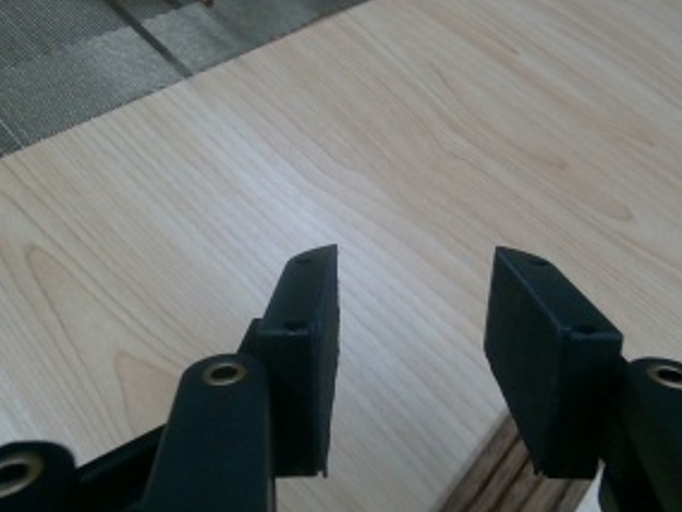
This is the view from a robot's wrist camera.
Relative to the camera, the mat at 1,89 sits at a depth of 0.246 m.
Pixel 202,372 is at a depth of 0.072 m.
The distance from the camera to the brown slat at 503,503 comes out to 0.172 m.
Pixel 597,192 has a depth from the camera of 0.264 m.
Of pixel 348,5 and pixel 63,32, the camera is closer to pixel 63,32.
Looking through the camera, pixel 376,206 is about 0.239 m away.
